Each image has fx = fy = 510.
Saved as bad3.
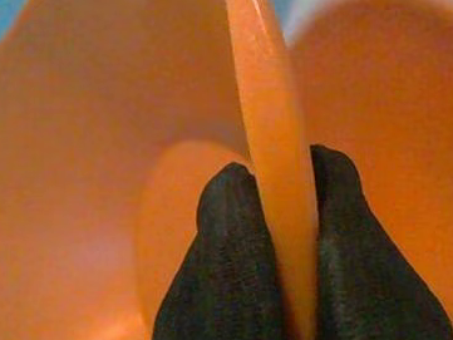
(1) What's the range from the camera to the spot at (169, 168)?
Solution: Around 0.19 m
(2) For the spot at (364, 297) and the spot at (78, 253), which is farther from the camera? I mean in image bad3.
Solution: The spot at (78, 253)
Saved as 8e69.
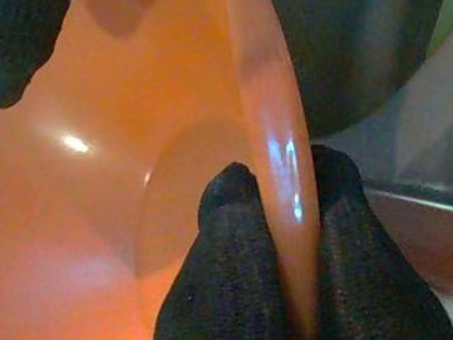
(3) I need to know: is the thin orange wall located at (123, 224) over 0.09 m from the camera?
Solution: Yes
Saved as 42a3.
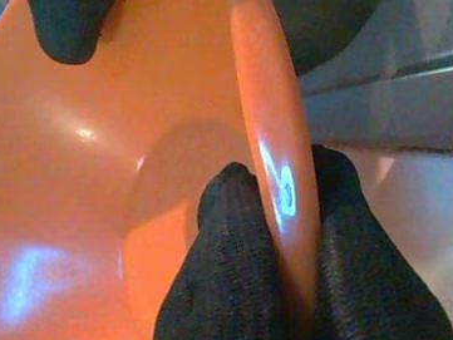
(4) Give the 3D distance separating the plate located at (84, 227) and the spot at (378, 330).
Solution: Around 0.18 m
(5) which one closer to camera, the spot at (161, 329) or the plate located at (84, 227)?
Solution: The spot at (161, 329)
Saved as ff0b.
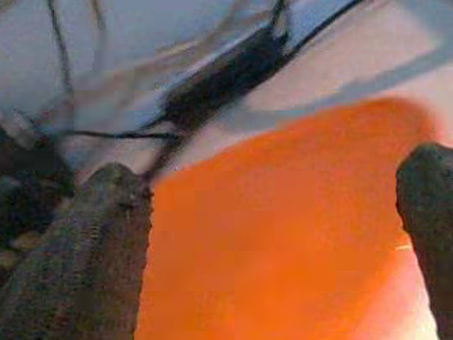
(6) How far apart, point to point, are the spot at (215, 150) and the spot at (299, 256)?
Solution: Around 0.20 m
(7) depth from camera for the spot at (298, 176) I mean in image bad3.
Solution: Around 0.07 m
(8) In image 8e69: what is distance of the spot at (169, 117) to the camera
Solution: Around 0.19 m
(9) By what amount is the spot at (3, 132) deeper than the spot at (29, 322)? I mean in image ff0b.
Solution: Around 0.44 m
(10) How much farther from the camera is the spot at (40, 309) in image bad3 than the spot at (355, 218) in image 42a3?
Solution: 0.16 m
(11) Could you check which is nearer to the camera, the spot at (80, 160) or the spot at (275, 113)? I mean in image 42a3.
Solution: The spot at (275, 113)
